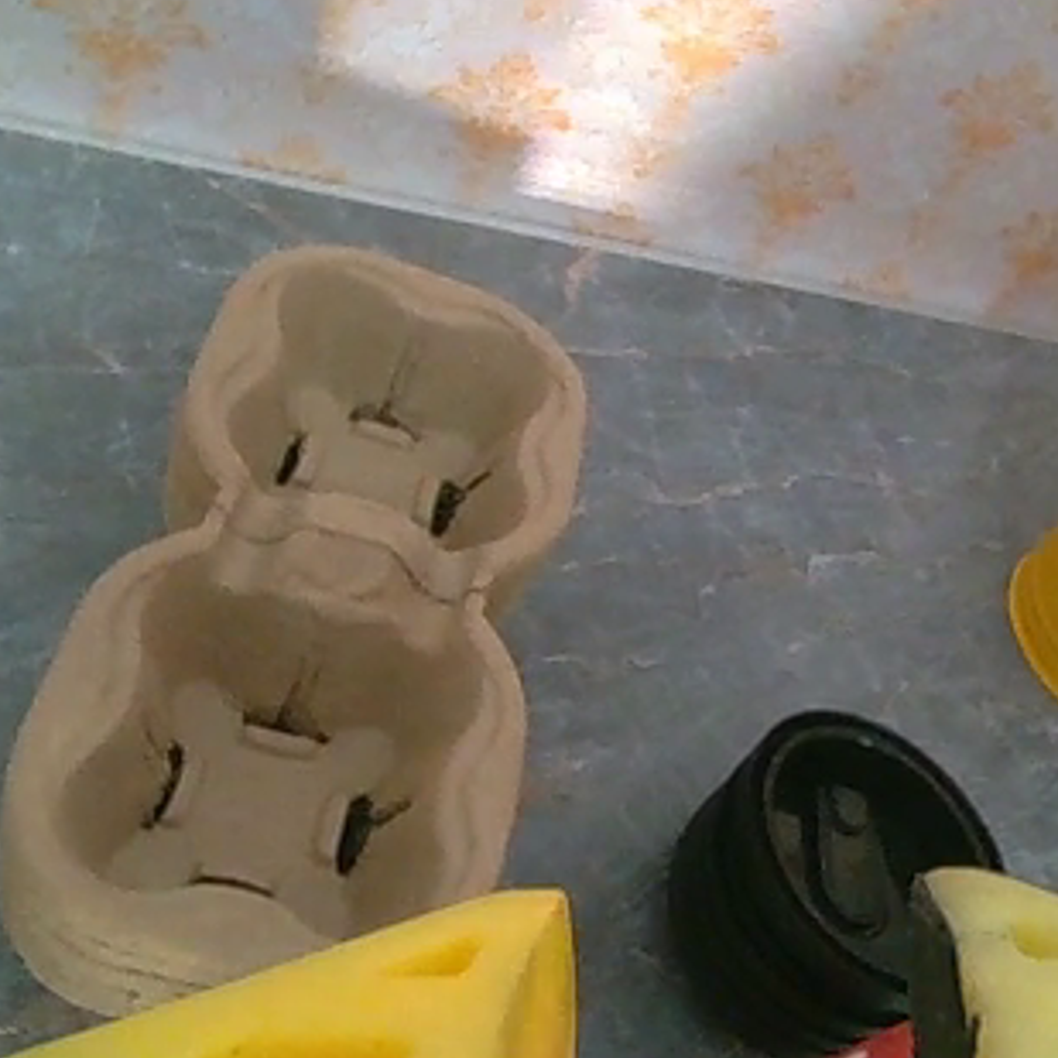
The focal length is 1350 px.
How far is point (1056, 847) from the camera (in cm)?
49.1
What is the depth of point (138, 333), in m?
0.45
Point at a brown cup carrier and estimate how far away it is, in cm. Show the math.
Position in the image: (268, 751)
Endpoints: (91, 593), (520, 712)
Size in the image = √((520 - 91)² + (712 - 593)²) = 445 px
True size ≈ 10.2 cm
Distance = focal length · true size / size in the image = 1350 · 10.2 / 445 = 30.9 cm
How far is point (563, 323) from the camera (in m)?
0.55
